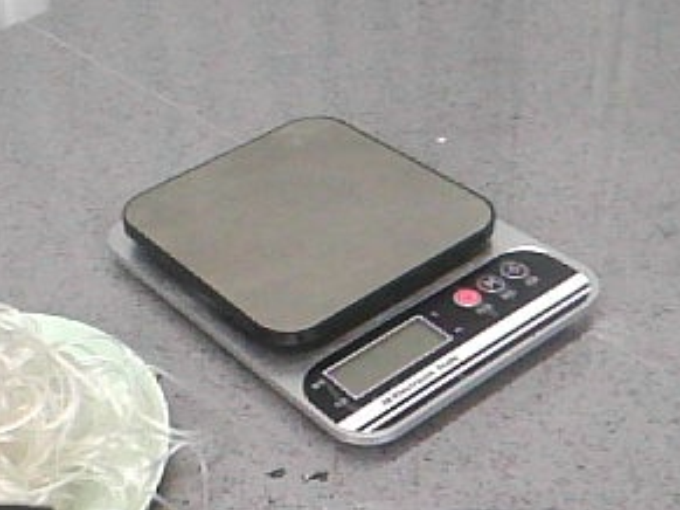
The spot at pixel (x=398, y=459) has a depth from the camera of 45.9cm.
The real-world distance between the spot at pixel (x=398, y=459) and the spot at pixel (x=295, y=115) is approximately 29.3cm.
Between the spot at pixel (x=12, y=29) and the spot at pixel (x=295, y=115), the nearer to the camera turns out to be the spot at pixel (x=295, y=115).
